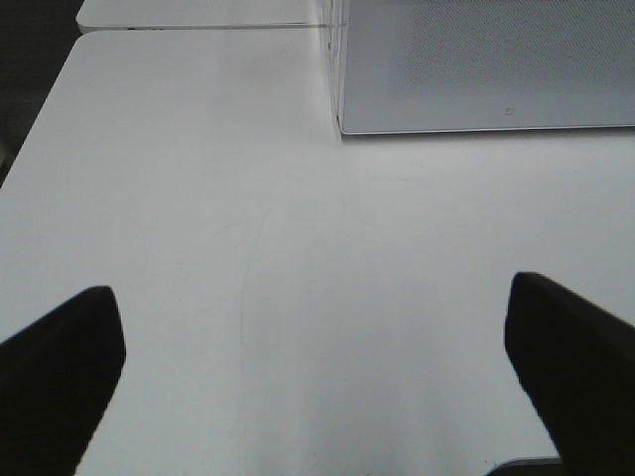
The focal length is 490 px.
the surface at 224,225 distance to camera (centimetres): 47
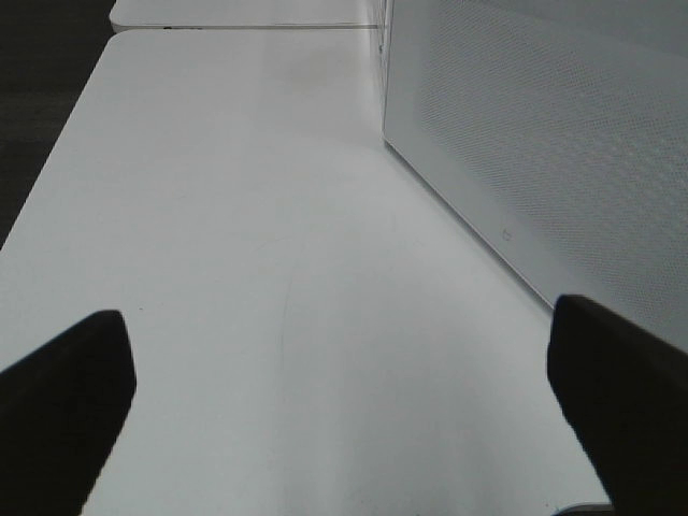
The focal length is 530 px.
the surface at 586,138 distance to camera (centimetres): 31
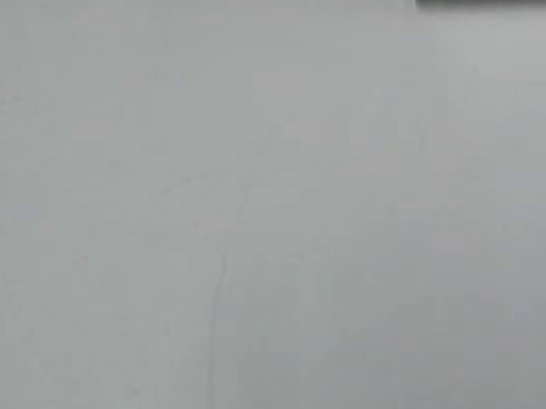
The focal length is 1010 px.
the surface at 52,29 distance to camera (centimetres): 54
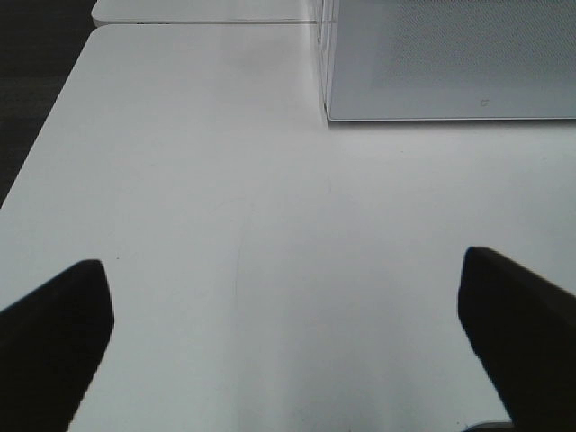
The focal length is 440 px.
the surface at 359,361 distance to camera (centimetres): 35
